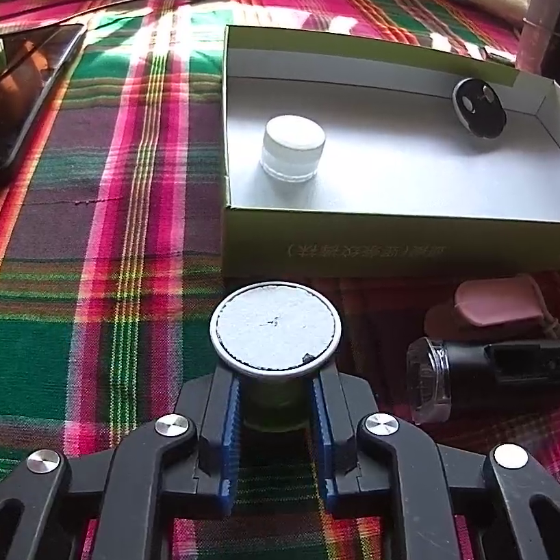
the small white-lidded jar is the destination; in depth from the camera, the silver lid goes farther
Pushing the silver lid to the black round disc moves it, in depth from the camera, farther
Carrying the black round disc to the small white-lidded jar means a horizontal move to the left in the frame.
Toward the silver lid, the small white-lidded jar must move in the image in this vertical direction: down.
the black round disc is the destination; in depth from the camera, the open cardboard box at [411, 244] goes farther
